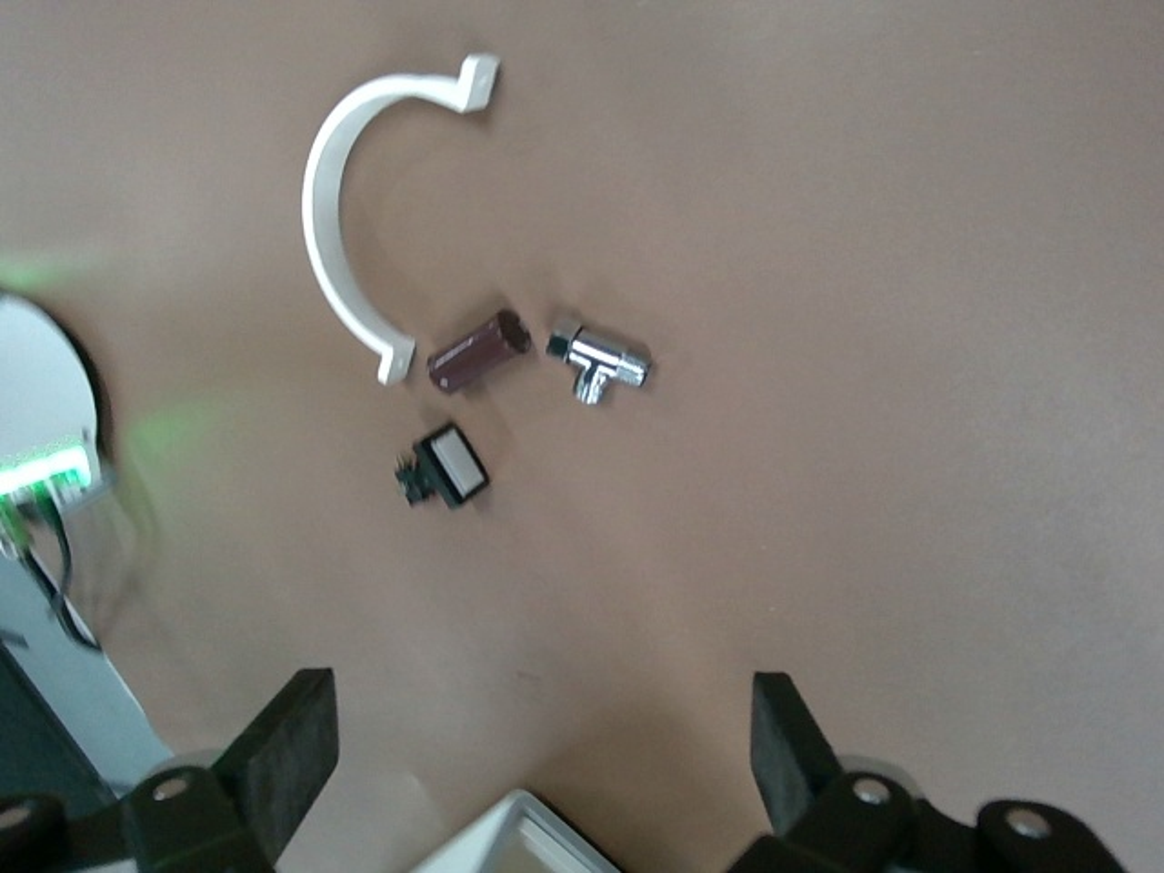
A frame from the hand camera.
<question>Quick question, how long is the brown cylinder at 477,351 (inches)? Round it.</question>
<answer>It comes to about 3 in.</answer>
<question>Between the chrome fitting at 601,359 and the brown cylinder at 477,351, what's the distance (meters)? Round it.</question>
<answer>About 0.08 m apart.</answer>
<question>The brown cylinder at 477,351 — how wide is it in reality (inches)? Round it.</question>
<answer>1 in wide.</answer>
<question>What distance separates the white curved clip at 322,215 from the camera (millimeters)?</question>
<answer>Around 436 mm.</answer>
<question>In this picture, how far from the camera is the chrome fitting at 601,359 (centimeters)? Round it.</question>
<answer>Depth: 40 cm.</answer>
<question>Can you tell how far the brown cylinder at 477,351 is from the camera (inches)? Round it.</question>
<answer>About 16 in.</answer>
